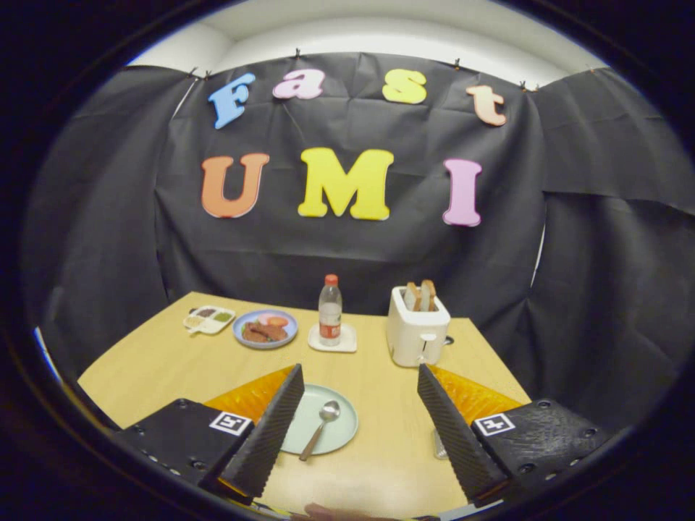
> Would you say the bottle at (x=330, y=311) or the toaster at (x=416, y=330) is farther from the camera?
the bottle
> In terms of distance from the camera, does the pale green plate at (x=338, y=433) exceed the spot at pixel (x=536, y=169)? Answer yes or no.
no
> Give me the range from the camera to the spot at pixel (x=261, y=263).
929mm
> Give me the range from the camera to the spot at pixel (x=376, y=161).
821mm
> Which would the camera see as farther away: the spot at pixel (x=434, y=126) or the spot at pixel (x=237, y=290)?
the spot at pixel (x=237, y=290)
